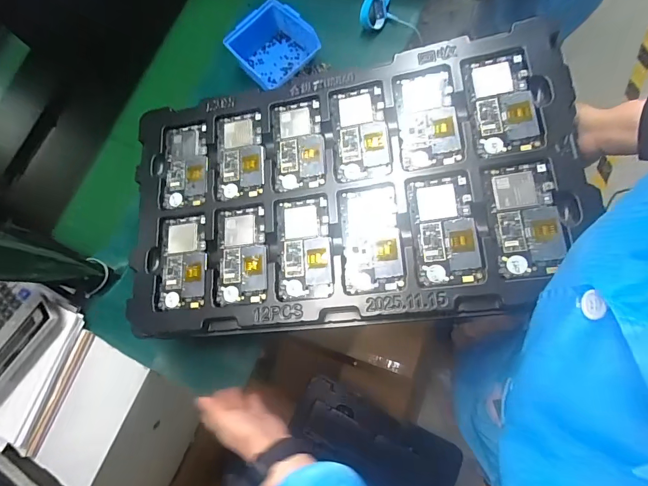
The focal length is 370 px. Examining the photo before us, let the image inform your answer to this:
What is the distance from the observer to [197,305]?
464 millimetres

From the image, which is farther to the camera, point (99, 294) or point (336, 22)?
point (336, 22)

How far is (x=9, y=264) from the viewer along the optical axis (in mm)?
470

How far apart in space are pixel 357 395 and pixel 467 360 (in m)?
0.241

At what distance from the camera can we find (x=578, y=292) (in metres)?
0.266

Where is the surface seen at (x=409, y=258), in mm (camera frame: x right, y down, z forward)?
(96, 18, 420)

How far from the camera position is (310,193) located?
0.468 meters

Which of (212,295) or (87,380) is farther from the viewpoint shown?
(87,380)

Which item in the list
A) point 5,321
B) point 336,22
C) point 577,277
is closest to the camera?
point 577,277

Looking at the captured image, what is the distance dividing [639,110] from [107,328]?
78.3 centimetres

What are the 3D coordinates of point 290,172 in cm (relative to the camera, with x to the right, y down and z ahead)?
(-4.4, -9.2, 48.6)

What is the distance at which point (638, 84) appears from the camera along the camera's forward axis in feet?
4.208

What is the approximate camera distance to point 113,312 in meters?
0.611

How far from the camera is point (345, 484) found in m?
0.339

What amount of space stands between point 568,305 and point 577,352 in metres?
0.037

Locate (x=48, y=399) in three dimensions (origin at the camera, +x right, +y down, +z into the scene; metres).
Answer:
(-0.451, 0.256, 0.586)

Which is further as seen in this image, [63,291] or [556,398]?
[63,291]

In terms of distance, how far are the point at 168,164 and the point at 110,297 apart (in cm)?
26.5

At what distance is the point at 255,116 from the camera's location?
0.515m

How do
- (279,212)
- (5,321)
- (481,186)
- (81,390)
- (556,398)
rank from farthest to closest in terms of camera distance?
(81,390), (5,321), (279,212), (481,186), (556,398)

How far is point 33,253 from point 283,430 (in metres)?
0.429

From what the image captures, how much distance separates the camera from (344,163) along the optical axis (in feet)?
1.544

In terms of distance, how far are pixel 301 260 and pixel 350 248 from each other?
0.203 feet
